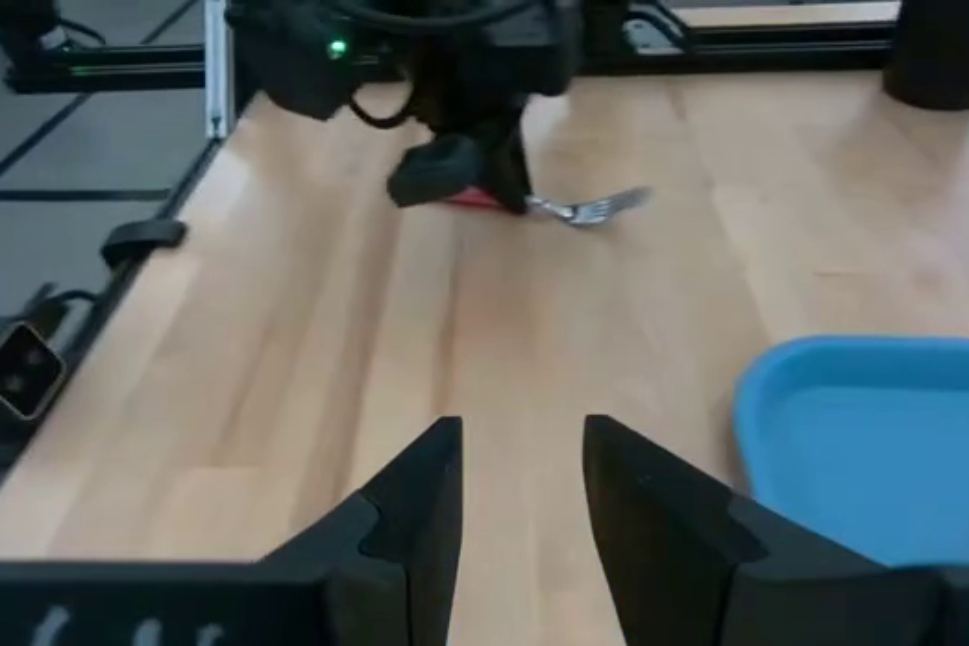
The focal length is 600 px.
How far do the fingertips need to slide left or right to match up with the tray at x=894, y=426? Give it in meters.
The lateral shift required before the jaws line up with the tray at x=894, y=426 is 0.205m to the right.

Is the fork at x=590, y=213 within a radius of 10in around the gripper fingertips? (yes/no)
no

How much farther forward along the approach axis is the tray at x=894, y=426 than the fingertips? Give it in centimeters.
The approach depth from the fingertips to the tray at x=894, y=426 is about 16.8cm.

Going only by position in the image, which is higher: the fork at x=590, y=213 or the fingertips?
In the image, the fork at x=590, y=213 appears higher than the fingertips.

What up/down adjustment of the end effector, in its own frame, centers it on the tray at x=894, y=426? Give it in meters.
The up/down offset of the tray at x=894, y=426 from the tool axis, in the end effector's frame, is 0.090m down.

